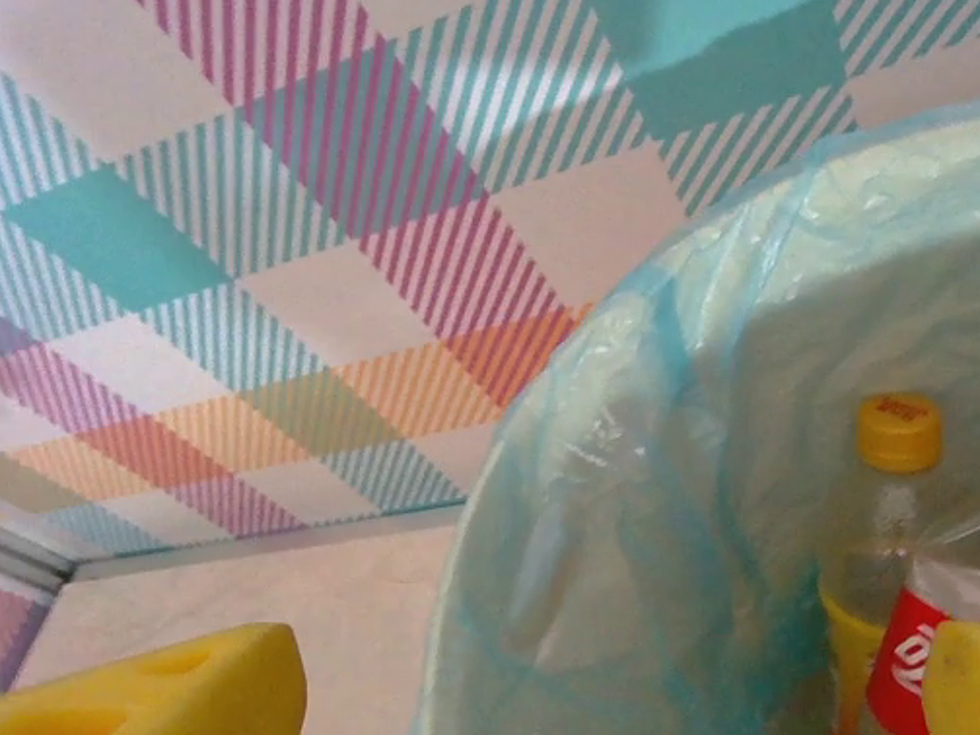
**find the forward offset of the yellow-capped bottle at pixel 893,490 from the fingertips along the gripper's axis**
168 mm in the pointing direction.

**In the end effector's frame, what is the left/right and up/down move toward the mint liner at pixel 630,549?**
Aligning the claw with the mint liner at pixel 630,549 in the gripper's own frame takes 7 mm right and 74 mm down.

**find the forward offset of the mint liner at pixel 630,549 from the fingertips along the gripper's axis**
113 mm in the pointing direction.

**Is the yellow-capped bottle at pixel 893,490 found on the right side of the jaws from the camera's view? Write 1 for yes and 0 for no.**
1

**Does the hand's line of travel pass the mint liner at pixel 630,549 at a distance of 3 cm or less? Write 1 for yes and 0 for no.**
0

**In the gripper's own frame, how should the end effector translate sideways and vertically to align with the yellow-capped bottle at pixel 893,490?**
The gripper should go 106 mm right and 91 mm down.

